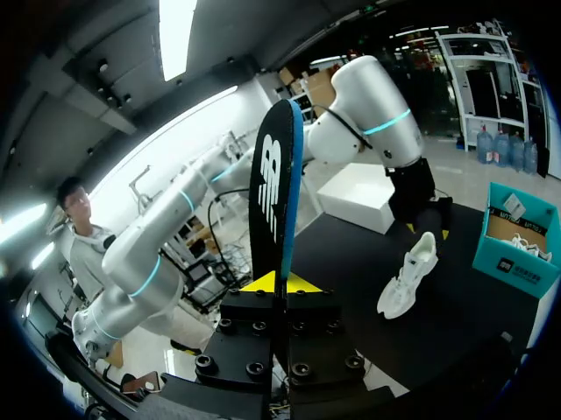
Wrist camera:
So how far away from us is point 235,248 in this picture, in metres?
Answer: 2.42 m
What's the straight distance from point 334,193 over to point 212,295, in metres?
Answer: 1.73 m
From where this photo was taken, how far away is point 272,82, in metres?
Answer: 4.52 m
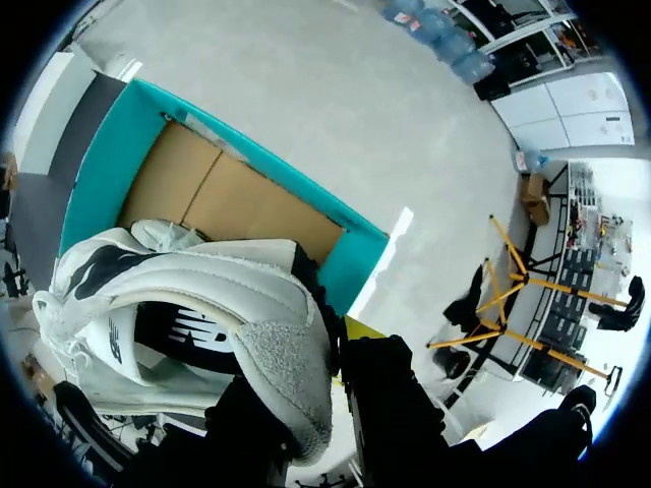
So how far away from us is point 367,110 in this picture, in metres?
Answer: 1.17 m
What's the straight distance from point 229,83 over to point 477,129, in metres?
Answer: 2.05 m
From where this photo was taken, how far away is point 291,107, in metres?
Answer: 1.06 m
